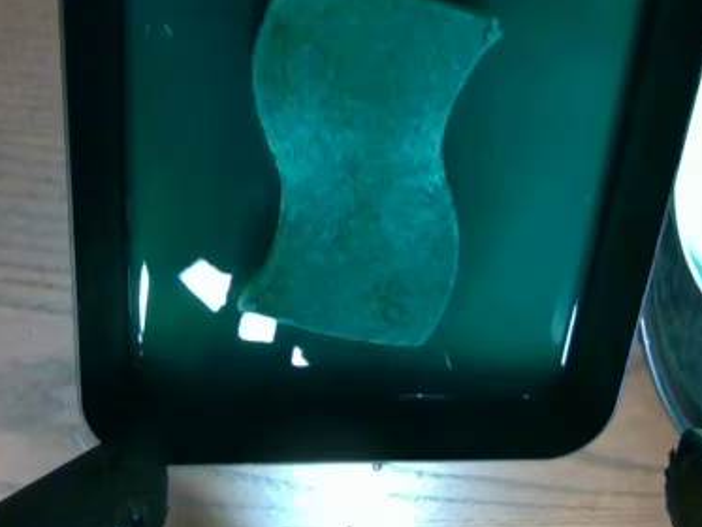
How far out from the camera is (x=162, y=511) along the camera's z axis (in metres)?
0.102

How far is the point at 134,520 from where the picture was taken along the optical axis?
3.56 inches

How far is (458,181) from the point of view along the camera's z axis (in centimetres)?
22.4

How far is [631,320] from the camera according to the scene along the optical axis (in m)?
0.215

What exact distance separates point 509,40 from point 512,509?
212 mm

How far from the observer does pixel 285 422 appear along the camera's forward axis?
9.20 inches

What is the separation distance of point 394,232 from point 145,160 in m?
0.087

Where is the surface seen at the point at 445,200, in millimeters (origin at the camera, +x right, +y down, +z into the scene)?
(32, -21, 204)

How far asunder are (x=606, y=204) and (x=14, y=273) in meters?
0.218

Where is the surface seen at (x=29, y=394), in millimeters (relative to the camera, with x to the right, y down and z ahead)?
(-120, 49, 244)

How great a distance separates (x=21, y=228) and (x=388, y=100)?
0.441 ft

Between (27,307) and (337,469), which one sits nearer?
(27,307)

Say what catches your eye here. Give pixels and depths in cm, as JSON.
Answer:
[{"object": "green sponge", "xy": [360, 177], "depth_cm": 19.4}]

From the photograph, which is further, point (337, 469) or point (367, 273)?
point (337, 469)

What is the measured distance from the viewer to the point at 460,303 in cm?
24.1

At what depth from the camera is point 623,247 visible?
0.219 meters

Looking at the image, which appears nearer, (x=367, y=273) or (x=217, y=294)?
(x=367, y=273)

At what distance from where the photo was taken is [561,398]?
24.6 cm
